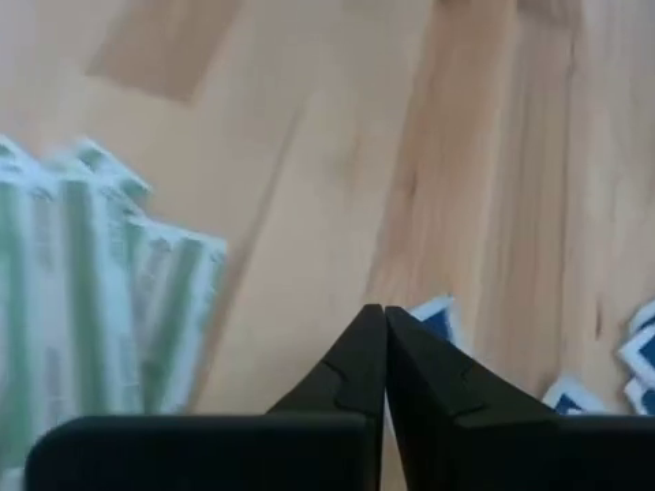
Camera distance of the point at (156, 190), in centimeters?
approx. 17.0 centimeters
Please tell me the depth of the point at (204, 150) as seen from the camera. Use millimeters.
approx. 179 millimeters
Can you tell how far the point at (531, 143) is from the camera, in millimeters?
approx. 201 millimeters
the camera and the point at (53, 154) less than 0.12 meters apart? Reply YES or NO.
NO
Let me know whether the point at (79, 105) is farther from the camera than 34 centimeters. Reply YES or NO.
NO
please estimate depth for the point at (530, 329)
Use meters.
approx. 0.167 meters
